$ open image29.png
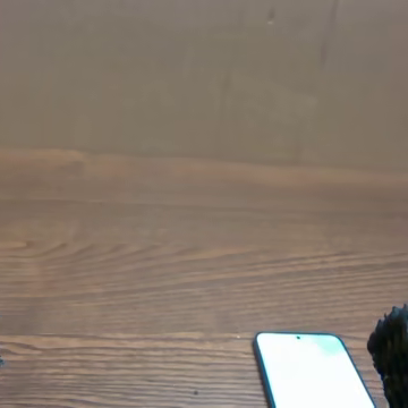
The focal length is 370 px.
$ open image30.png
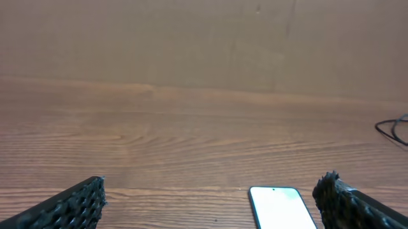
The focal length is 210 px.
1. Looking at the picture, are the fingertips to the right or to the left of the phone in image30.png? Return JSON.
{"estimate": "left"}
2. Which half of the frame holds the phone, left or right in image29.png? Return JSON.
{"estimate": "right"}
